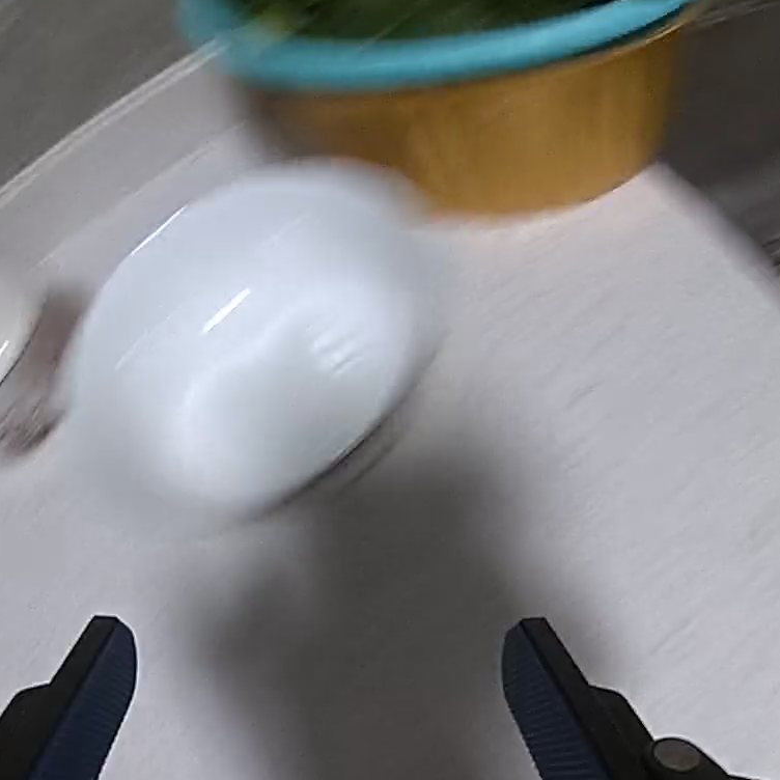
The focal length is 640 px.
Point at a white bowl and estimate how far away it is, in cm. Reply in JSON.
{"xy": [276, 315], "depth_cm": 31.3}
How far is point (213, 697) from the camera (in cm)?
23.8
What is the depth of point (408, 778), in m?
0.21
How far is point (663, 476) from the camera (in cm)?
21.7
